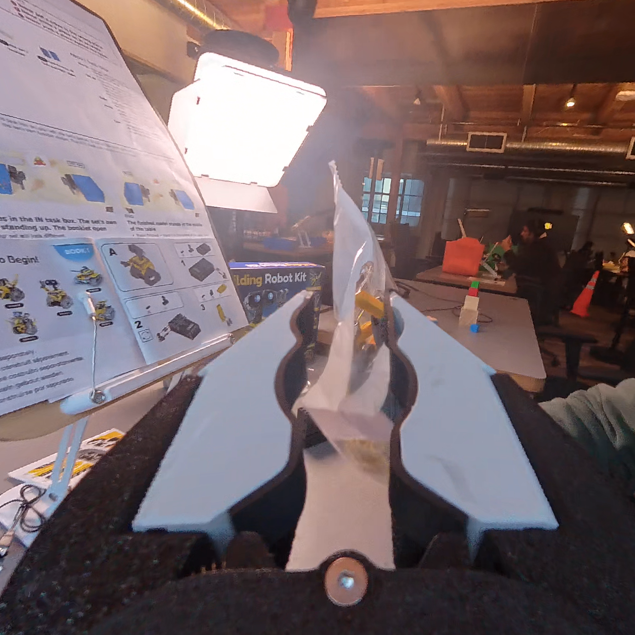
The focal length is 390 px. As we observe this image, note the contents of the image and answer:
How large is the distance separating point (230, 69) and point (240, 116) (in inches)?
3.59

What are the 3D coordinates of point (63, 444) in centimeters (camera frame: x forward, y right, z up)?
(39.0, -23.7, -12.3)

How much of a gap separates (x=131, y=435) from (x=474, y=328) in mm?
1086

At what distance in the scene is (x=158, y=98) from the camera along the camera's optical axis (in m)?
4.445

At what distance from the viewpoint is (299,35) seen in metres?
4.255

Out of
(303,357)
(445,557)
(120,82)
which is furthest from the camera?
(120,82)

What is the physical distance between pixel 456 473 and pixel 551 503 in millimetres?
16

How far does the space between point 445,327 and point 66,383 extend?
3.087 feet

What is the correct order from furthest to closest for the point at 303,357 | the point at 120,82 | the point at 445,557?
the point at 120,82 > the point at 303,357 > the point at 445,557

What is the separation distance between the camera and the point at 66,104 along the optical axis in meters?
0.426

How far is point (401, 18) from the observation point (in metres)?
3.907

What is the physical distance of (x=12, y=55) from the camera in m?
0.397

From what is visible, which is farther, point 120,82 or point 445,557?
point 120,82

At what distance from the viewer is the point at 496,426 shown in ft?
0.251

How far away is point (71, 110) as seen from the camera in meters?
0.426

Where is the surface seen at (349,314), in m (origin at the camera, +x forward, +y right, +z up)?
(0.142, 0.013, 0.000)

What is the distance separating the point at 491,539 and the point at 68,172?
45.1 cm

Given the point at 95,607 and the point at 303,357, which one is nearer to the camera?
the point at 95,607

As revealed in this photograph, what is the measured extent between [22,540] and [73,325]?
0.717 ft

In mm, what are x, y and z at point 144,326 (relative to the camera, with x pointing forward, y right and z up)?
(403, -166, -11)

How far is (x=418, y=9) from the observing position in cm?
361.8

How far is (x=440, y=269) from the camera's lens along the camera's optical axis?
339.5cm
